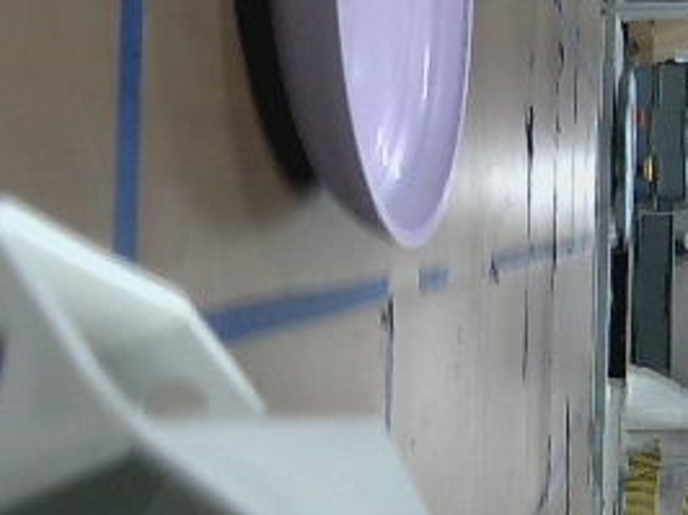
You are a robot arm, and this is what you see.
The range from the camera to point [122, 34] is 233 mm.
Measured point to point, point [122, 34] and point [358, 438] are 97 mm apart.
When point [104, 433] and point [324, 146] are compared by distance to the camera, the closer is point [104, 433].
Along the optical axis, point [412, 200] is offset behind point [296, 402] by 55 mm.
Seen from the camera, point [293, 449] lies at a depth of 162 mm.
